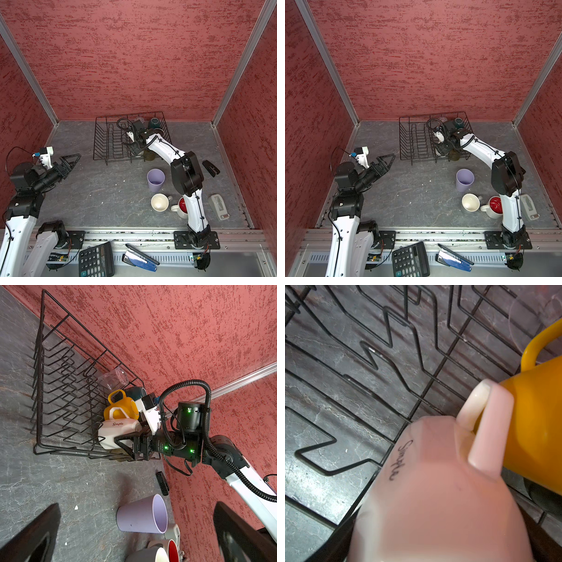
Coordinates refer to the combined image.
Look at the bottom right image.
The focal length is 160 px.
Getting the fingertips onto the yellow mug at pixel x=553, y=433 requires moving 6.0 cm right, 4.6 cm up and 0.5 cm forward.
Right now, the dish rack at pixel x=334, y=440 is 14.1 cm from the gripper tips.
